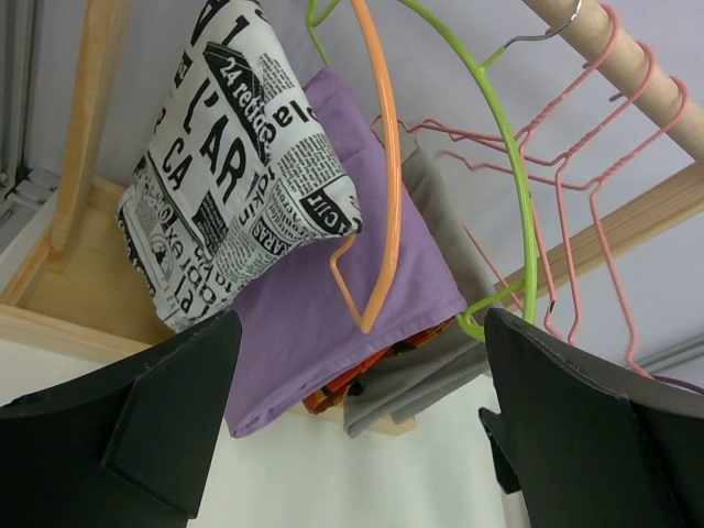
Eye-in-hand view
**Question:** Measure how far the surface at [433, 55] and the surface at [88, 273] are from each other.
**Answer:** 50.9 centimeters

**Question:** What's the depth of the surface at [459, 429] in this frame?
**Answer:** 80.2 centimeters

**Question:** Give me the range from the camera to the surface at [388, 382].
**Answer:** 51.2 centimeters

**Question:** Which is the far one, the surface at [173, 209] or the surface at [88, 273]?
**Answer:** the surface at [88, 273]

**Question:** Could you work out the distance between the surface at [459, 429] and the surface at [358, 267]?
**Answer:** 55.8 centimeters

